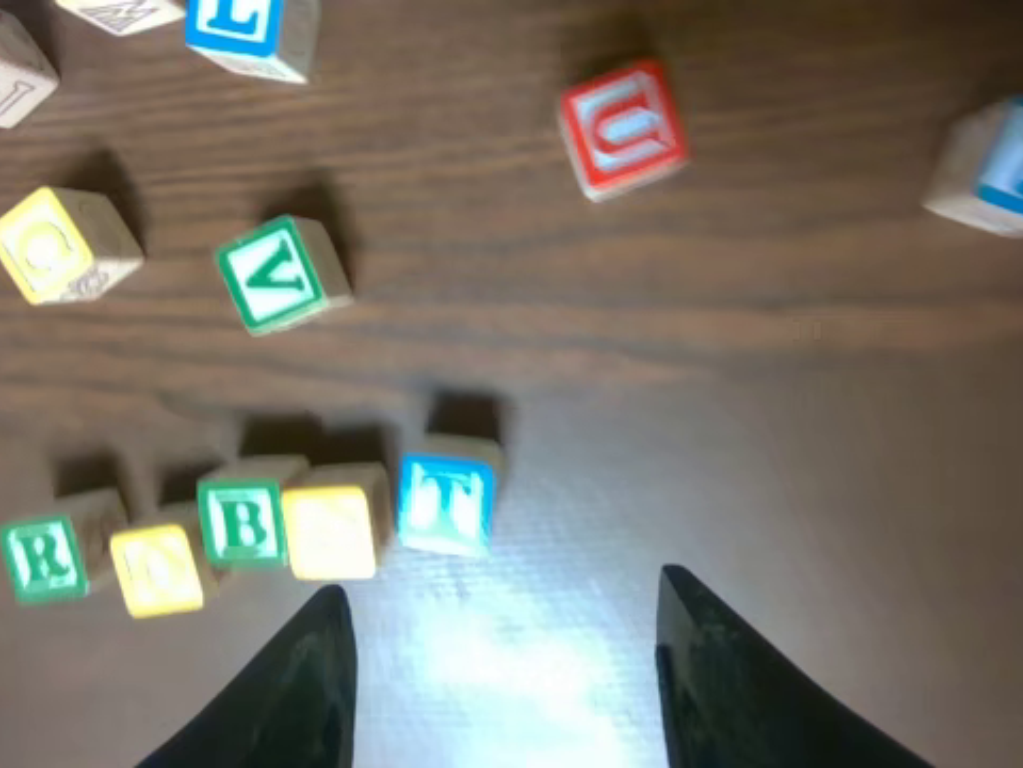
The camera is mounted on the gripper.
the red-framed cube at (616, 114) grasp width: 0.033 metres.
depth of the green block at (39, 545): 0.249 metres.
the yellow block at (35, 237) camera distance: 0.230 metres.
